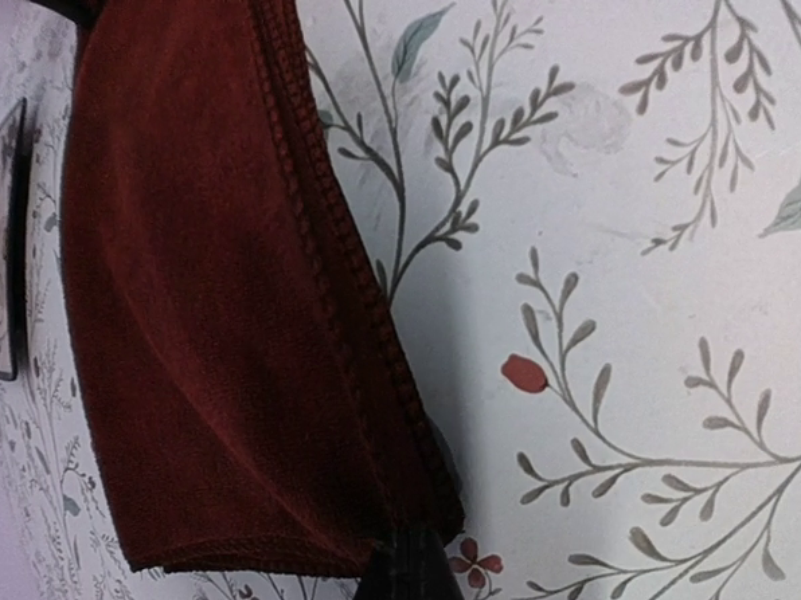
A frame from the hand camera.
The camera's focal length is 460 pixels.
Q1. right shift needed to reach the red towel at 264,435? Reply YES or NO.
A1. NO.

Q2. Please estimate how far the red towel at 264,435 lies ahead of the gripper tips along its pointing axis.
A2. 3.5 centimeters.

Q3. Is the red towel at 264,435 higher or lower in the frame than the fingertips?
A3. Higher.

